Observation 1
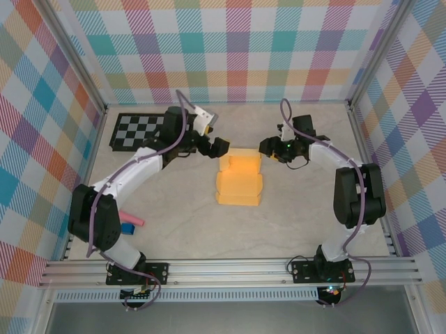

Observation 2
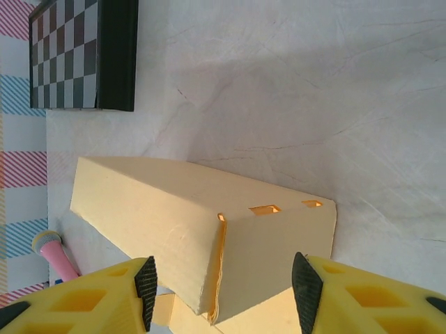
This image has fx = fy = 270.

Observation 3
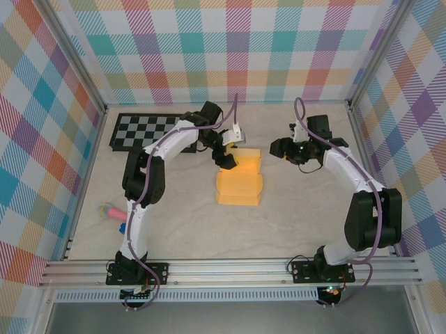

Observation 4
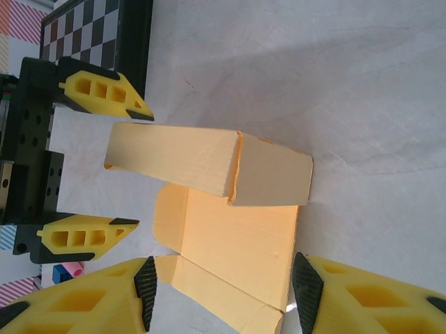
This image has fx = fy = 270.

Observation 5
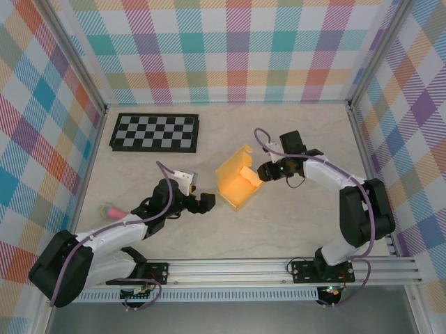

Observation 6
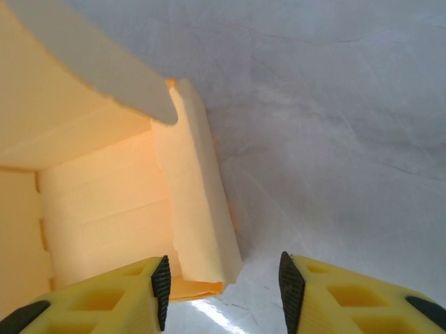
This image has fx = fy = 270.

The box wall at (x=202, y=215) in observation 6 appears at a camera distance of 13.0 cm.
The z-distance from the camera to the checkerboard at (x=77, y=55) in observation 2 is 36.1 cm.
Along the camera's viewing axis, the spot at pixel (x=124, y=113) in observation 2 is 35.8 cm out.
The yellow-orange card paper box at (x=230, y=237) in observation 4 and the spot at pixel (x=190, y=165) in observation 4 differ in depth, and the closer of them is the spot at pixel (x=190, y=165) in observation 4.
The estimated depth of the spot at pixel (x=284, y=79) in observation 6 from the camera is 16.3 cm.
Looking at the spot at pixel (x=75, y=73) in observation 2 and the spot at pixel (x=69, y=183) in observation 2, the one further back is the spot at pixel (x=69, y=183) in observation 2.
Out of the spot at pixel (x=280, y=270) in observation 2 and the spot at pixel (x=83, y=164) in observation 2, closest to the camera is the spot at pixel (x=280, y=270) in observation 2.
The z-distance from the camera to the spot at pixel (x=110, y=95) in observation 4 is 19.8 cm.
